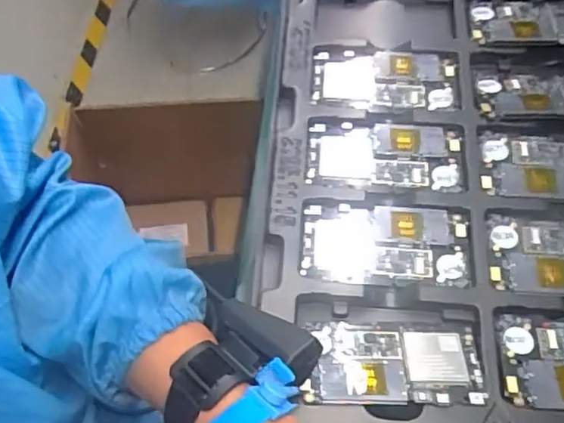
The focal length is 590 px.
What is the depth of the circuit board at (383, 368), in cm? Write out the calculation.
Edges: (303, 384), (483, 385)
Actual size ~ 12.4 cm
Size in the image = sqrt((483 - 303)**2 + (385 - 384)**2) = 180 px
Depth = focal length * actual size / size in the image = 590 * 12.4 / 180 = 40.6 cm
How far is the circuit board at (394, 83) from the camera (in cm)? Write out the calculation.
Edges: (312, 76), (457, 86)
Actual size ~ 13.0 cm
Size in the image = sqrt((457 - 312)**2 + (86 - 76)**2) = 145 px
Depth = focal length * actual size / size in the image = 590 * 13.0 / 145 = 52.9 cm
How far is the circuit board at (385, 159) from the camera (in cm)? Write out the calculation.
Edges: (306, 150), (463, 159)
Actual size ~ 13.0 cm
Size in the image = sqrt((463 - 306)**2 + (159 - 150)**2) = 157 px
Depth = focal length * actual size / size in the image = 590 * 13.0 / 157 = 48.9 cm
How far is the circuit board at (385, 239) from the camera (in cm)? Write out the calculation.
Edges: (300, 239), (469, 251)
Actual size ~ 13.0 cm
Size in the image = sqrt((469 - 300)**2 + (251 - 239)**2) = 169 px
Depth = focal length * actual size / size in the image = 590 * 13.0 / 169 = 45.4 cm
